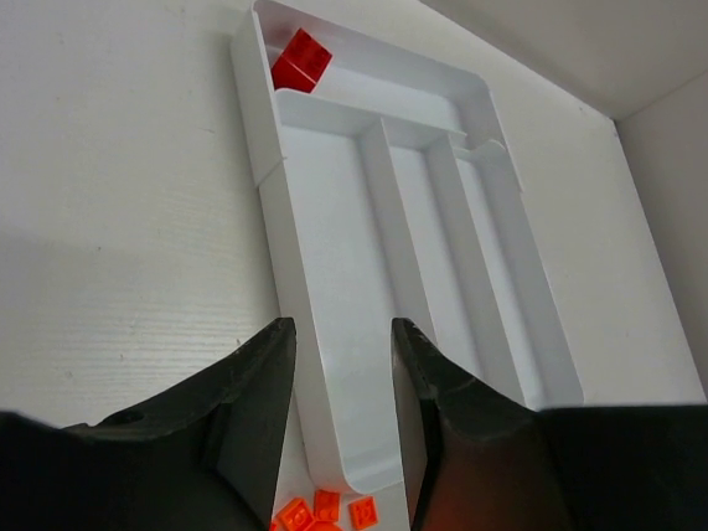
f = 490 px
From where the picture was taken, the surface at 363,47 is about 0.42 m away.
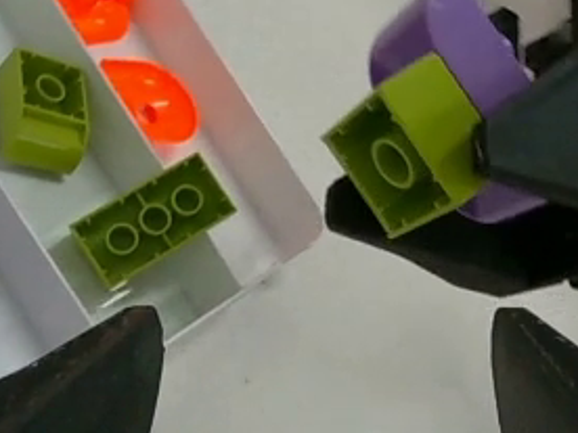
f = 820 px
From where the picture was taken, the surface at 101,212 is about 0.35 m away.
